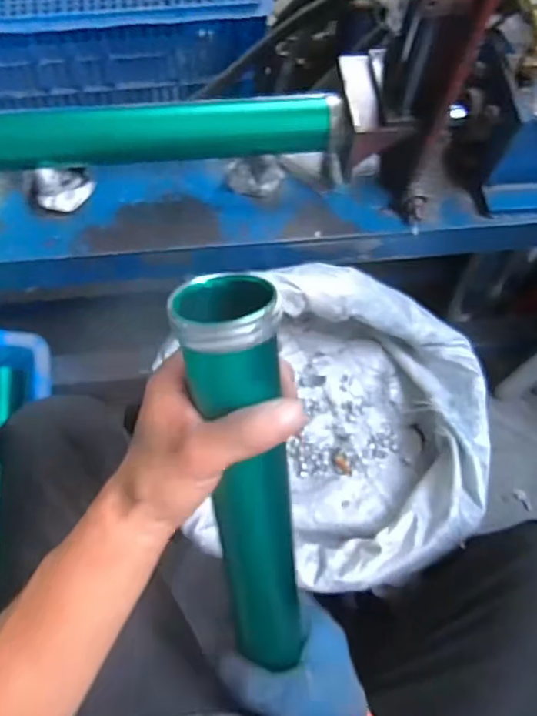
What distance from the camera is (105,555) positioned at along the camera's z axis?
1.042 feet

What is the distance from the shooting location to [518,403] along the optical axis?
1.058m

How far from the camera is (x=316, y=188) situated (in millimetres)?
625

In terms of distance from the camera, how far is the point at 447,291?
1005mm

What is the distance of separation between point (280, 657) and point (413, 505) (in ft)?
0.875

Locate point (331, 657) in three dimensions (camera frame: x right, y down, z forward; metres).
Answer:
(0.051, 0.239, 0.461)

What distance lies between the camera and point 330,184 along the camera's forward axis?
0.630 m

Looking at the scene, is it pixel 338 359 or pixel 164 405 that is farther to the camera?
pixel 338 359

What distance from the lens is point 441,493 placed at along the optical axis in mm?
639

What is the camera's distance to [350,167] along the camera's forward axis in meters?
0.584

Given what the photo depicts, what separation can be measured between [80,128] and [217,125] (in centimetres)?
13.8

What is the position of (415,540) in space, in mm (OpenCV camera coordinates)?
(156, 194, 614)

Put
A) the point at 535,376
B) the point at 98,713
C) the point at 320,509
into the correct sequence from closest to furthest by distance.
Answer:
1. the point at 98,713
2. the point at 320,509
3. the point at 535,376

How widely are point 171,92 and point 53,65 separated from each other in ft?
0.655

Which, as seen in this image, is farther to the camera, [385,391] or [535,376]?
[535,376]

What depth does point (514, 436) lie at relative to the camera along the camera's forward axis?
103.9cm

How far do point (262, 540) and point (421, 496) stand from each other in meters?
0.325

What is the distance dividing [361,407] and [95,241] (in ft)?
1.261

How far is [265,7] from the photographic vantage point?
0.894 meters

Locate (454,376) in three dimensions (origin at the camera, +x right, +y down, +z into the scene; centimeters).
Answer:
(23.0, 2.3, 71.3)

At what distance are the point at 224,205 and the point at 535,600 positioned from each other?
0.473 meters

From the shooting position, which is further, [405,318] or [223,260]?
[405,318]

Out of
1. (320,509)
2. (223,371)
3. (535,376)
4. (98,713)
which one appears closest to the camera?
(223,371)
